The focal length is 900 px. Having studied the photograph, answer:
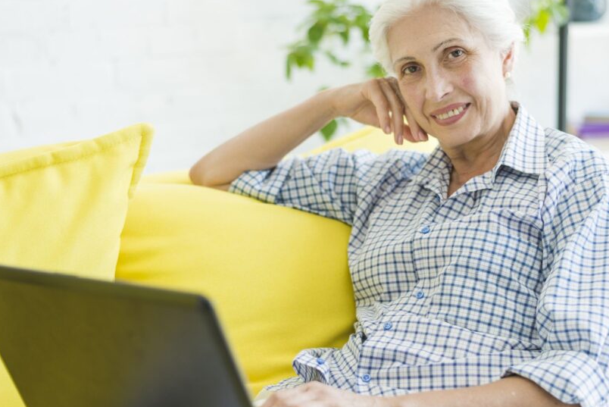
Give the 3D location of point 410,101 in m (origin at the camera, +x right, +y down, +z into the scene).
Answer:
(0.19, -0.18, 1.62)

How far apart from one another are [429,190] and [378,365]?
14.0 inches

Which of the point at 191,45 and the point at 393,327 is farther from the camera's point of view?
the point at 191,45

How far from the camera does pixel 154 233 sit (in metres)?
1.63

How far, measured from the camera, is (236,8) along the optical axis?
2.75m

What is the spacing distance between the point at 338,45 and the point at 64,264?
1.67 m

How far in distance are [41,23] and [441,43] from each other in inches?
52.9

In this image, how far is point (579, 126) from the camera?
3.29m

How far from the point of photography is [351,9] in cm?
267

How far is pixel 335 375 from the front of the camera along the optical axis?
4.81 feet

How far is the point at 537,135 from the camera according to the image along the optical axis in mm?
1513

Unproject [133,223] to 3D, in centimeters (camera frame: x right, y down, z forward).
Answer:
(-31, 4, 165)

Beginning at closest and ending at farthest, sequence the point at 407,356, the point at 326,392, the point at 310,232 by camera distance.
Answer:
the point at 326,392 → the point at 407,356 → the point at 310,232

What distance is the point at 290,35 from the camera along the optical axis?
2.85 m

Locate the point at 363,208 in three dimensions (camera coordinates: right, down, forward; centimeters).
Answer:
(11, 1, 169)

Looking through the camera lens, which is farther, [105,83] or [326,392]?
[105,83]

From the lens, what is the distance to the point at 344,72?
9.77ft

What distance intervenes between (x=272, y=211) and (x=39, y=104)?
108 centimetres

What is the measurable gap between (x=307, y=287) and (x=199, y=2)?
1.34m

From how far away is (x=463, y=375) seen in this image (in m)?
1.34

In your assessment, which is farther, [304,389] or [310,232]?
[310,232]

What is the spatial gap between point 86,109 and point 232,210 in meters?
1.06

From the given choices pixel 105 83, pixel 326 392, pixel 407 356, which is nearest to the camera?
pixel 326 392
